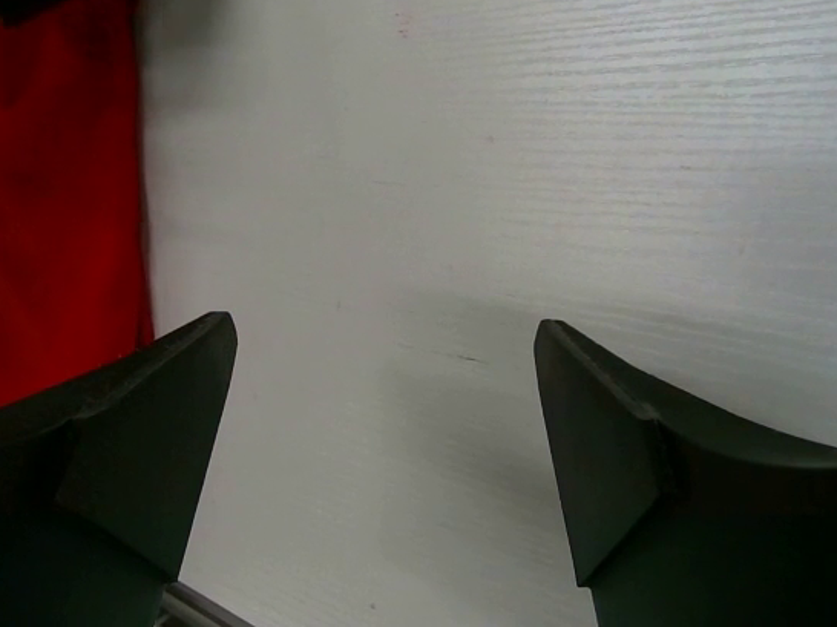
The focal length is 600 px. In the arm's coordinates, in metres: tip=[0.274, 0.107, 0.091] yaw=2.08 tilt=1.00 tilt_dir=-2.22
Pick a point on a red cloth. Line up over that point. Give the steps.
Red cloth: at (34, 98)
Going straight down, the gripper lands at: (507, 313)
Error right in the image ≈ -0.250 m
Error up in the image ≈ 0.103 m
Image right, in the arm's axes = (cos(yaw), sin(yaw)) = (cos(2.08), sin(2.08)) = (-0.487, 0.873)
Image up, in the arm's axes = (-sin(yaw), cos(yaw)) = (-0.873, -0.487)
Move = error right × image right + error up × image up = -0.250 × (-0.487, 0.873) + 0.103 × (-0.873, -0.487) = (0.032, -0.268) m
Target = tip + move = (0.274, 0.107) + (0.032, -0.268) = (0.306, -0.161) m
Length of the move = √(0.032² + (-0.268)²) = 0.270 m
Lined up already (within 0.02 m)? 0.270 ≥ 0.02, so no
